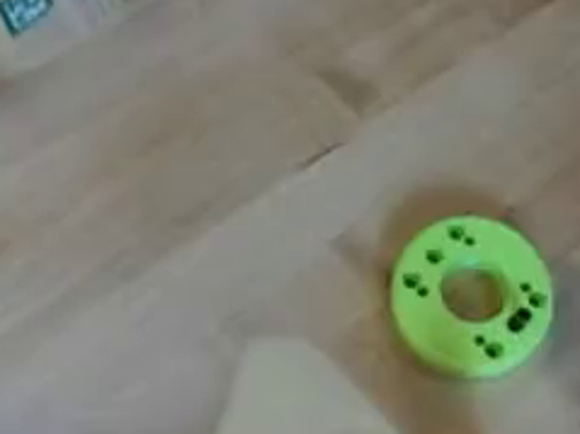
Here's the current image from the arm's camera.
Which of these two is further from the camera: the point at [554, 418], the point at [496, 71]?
The point at [496, 71].
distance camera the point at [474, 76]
56.1 centimetres.
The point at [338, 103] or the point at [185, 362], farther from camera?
The point at [338, 103].
